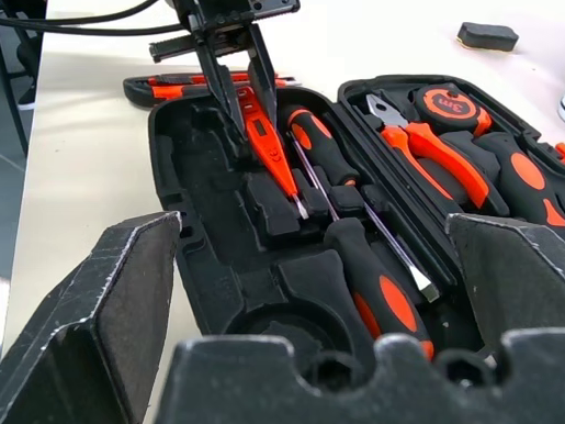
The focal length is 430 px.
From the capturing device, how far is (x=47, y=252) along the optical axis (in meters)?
0.240

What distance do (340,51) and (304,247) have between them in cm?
30.7

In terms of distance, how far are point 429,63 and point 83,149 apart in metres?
0.379

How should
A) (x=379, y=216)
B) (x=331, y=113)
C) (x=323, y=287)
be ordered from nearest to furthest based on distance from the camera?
(x=323, y=287), (x=379, y=216), (x=331, y=113)

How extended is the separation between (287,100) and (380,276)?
177 millimetres

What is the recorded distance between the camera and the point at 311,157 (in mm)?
297

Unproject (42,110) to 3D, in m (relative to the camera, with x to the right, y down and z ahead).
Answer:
(-0.185, -0.078, 0.333)

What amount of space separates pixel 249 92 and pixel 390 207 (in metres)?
0.129

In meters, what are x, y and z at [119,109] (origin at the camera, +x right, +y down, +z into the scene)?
(-0.130, -0.082, 0.344)

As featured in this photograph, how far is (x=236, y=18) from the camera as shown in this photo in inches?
10.56

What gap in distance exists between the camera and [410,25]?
22.31 inches

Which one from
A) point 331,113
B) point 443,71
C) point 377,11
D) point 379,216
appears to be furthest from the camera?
point 377,11

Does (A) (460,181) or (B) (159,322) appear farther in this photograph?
(A) (460,181)

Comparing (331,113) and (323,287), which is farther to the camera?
(331,113)

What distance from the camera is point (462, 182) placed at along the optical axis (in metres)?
0.293

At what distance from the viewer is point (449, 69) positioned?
48.2cm

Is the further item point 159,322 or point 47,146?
point 47,146

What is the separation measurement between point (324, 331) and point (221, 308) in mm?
49

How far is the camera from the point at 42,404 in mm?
55

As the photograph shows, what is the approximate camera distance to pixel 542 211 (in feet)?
0.881

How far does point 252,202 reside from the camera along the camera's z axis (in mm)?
256

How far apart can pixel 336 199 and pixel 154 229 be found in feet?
0.611

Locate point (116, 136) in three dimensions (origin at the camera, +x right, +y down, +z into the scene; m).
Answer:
(-0.122, -0.056, 0.318)
